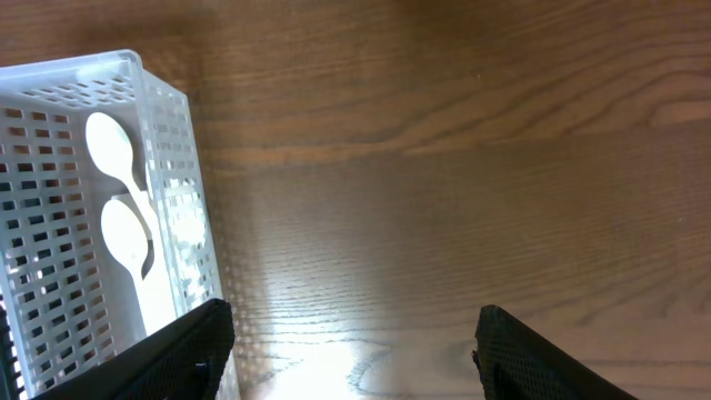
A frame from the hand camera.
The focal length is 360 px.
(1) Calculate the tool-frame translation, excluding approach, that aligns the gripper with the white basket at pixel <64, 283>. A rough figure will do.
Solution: left by 24 centimeters and down by 11 centimeters
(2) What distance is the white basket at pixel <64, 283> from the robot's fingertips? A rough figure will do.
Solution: 31 centimeters
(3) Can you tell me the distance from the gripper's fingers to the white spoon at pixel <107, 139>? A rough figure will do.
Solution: 32 centimeters
